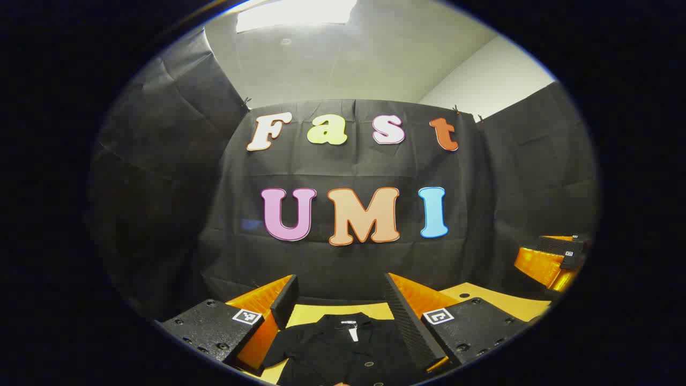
1. Report the depth value at point (356, 158). No need to be exact.
0.84 m
2. From where this photo was taken, how far away is point (340, 323)? No need to be exact.
0.41 m
3. Point (401, 98) from point (368, 162), distance? No need to be exact.
1.88 m
4. how far point (236, 145) from point (484, 191)
No need to be exact.
1.48 m
5. Which is the more distant of point (484, 191) and point (236, 145)?
point (236, 145)
